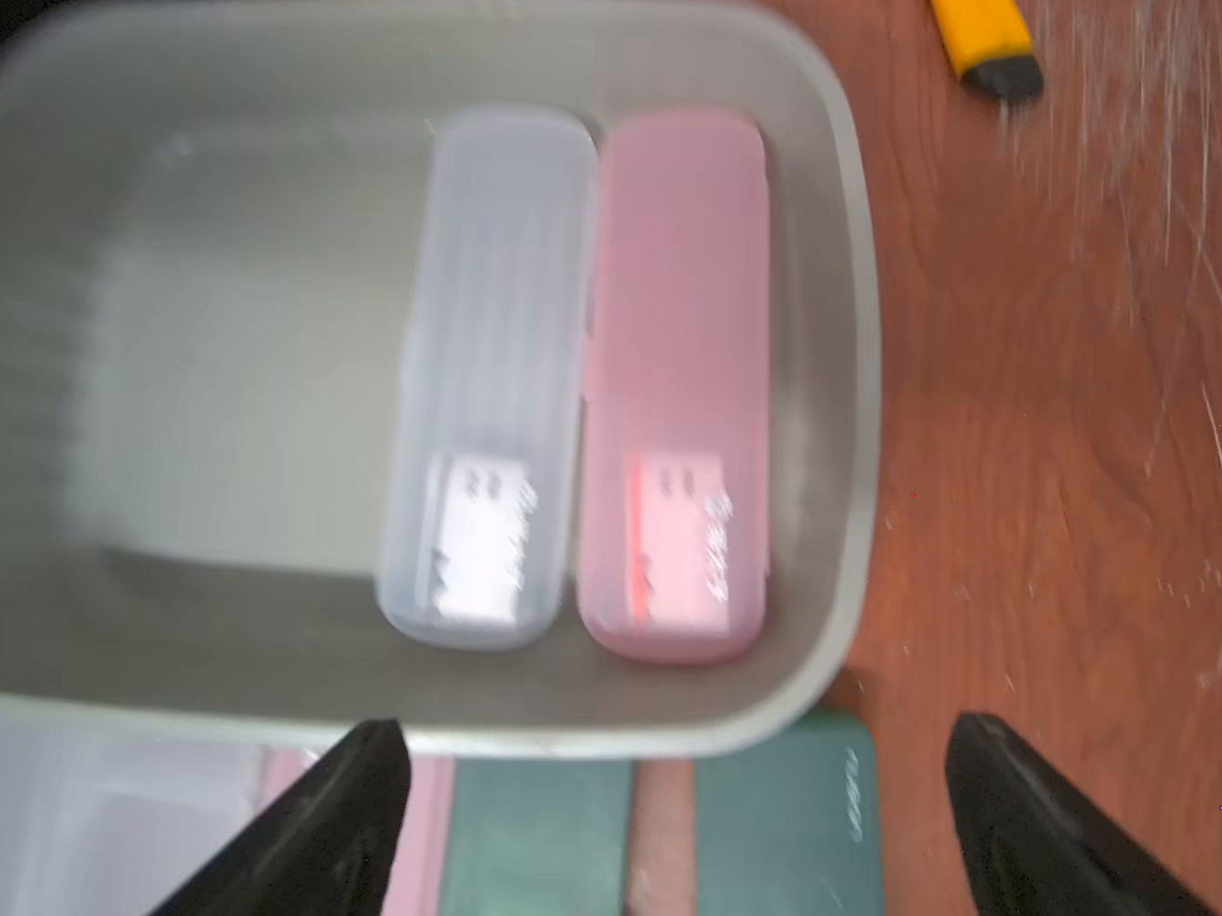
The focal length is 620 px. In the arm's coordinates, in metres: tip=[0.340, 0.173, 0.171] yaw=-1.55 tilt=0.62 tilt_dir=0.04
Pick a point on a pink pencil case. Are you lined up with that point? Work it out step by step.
Pink pencil case: at (670, 572)
Spot straight below the gripper: (693, 618)
Offset right in the picture ~ -0.009 m
Offset up in the picture ~ 0.015 m
Picture right, in the arm's axes = (cos(yaw), sin(yaw)) = (cos(-1.55), sin(-1.55)) = (0.021, -1.000)
Picture up, in the arm's axes = (-sin(yaw), cos(yaw)) = (1.000, 0.021)
Move = offset right * picture right + offset up * picture up = -0.009 * (0.021, -1.000) + 0.015 * (1.000, 0.021) = (0.015, 0.009) m
New position = tip + move = (0.340, 0.173) + (0.015, 0.009) = (0.355, 0.182) m
Length of the move = sqrt(0.015**2 + 0.009**2) = 0.017 m
Lined up (within 0.02 m)? 0.017 < 0.02, so yes
